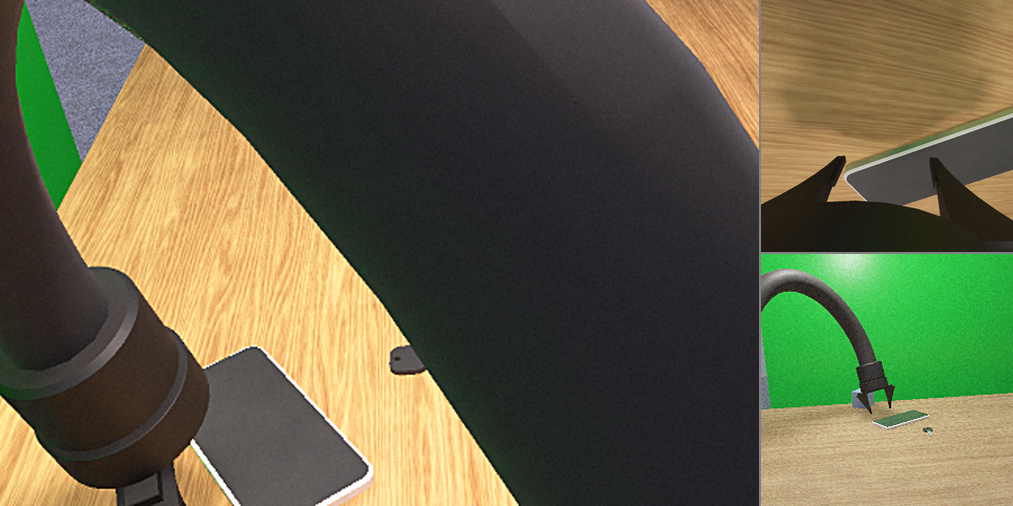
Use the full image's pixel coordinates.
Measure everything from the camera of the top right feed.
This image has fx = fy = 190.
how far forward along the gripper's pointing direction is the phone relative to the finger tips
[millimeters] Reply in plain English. Something like 24 millimeters.
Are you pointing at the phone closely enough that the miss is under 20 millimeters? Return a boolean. false
